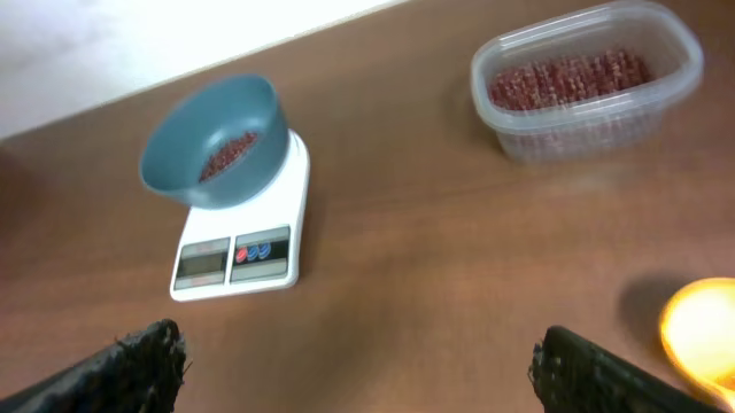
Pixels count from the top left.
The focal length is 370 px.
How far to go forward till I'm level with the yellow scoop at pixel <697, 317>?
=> approx. 123 millimeters
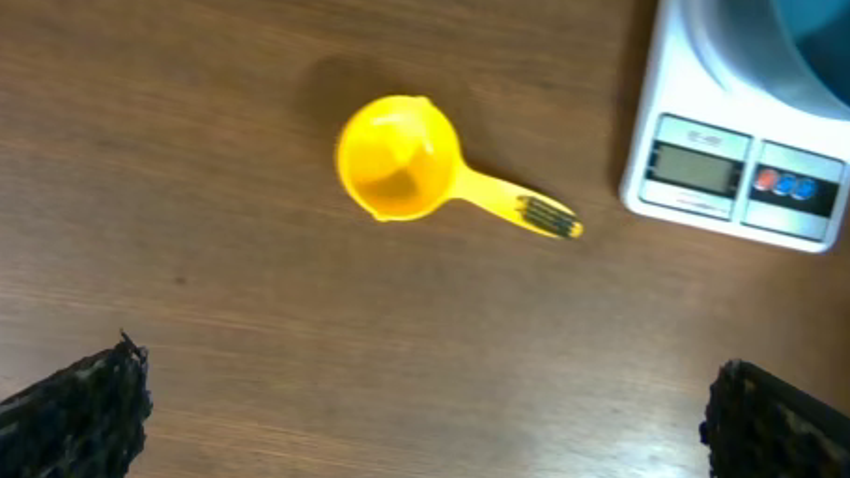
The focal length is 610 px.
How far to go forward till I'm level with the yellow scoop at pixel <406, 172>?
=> approx. 239 millimeters
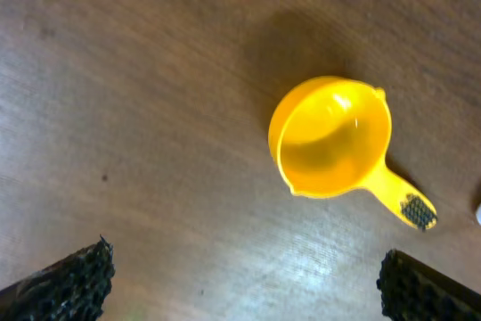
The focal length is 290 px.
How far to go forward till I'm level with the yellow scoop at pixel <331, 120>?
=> approx. 96 millimeters
